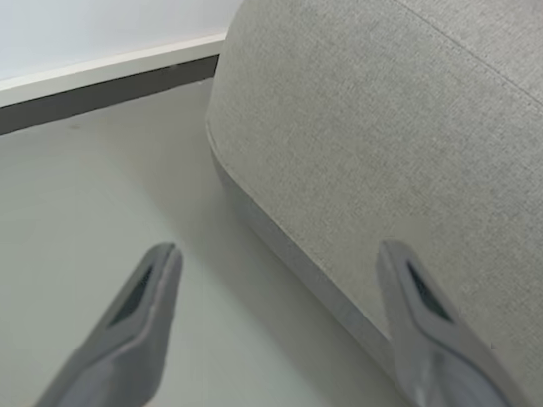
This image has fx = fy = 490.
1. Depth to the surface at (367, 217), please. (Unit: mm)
approx. 381 mm
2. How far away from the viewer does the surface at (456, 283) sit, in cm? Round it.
approx. 34 cm
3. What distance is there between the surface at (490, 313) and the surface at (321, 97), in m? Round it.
approx. 0.20 m
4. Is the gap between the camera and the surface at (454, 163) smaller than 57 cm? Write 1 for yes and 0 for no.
1
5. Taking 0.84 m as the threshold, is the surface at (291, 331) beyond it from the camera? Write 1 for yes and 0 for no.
0
